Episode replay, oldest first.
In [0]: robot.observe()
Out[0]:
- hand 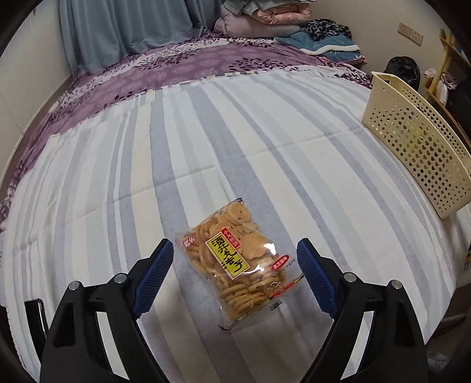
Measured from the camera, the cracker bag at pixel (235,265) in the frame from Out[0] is 12 centimeters away.
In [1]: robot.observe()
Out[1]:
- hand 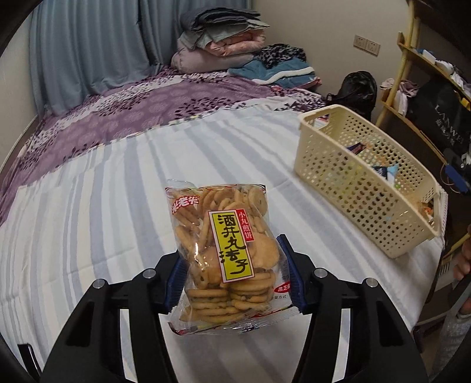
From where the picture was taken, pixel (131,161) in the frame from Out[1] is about 34 centimeters away.
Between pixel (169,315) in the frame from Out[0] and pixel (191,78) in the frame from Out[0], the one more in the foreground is pixel (169,315) in the frame from Out[0].
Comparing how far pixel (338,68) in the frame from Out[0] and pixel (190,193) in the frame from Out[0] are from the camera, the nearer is pixel (190,193) in the frame from Out[0].
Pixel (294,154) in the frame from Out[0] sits 22 centimeters from the camera.
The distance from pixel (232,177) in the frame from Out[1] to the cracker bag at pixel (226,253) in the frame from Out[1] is 23 centimeters.
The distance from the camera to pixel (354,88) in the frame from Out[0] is 39 centimeters.
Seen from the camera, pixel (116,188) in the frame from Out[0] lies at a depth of 20 centimeters.
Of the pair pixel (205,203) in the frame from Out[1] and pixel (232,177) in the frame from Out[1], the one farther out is pixel (232,177) in the frame from Out[1].
